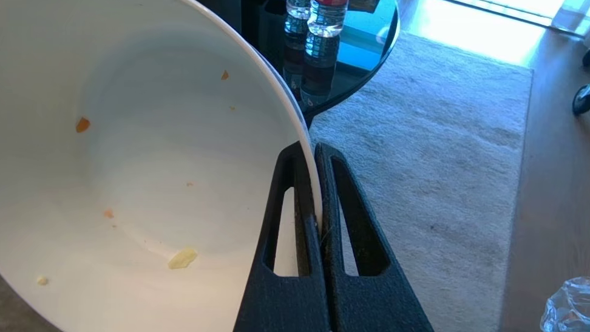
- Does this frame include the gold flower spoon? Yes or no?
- no
